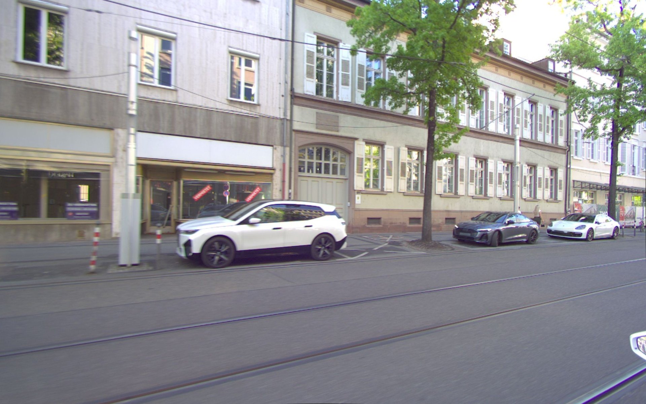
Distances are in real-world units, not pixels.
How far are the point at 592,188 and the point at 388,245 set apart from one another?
2710 centimetres

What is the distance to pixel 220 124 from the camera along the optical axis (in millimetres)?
13397

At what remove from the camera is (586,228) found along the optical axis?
1777 centimetres

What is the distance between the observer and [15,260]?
8.12 m

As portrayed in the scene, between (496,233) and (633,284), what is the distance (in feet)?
25.2

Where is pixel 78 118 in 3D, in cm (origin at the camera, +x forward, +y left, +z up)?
(1106, 825, 275)

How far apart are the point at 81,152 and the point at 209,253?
22.2 feet

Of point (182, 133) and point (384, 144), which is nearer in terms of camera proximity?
point (182, 133)

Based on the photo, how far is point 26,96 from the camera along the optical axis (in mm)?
10419

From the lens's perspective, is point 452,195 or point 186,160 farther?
point 452,195

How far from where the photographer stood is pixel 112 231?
1159 centimetres

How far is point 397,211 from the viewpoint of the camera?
18010mm

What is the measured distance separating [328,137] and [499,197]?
1365 cm

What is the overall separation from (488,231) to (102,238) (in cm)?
1473

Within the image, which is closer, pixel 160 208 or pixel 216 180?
pixel 216 180

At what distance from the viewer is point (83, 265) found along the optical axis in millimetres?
7775

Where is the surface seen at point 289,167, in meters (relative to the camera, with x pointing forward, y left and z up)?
(14.81, 1.59, 1.57)

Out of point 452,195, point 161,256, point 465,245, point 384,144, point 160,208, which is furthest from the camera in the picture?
point 160,208

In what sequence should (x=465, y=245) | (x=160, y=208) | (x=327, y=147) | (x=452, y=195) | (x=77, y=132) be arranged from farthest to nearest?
(x=160, y=208) > (x=452, y=195) > (x=327, y=147) > (x=465, y=245) > (x=77, y=132)

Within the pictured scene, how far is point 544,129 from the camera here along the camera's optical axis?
25.3 metres

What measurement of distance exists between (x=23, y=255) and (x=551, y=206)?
30882mm

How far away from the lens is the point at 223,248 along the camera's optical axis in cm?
840

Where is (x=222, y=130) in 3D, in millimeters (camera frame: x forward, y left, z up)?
(13410, 4158, 2887)
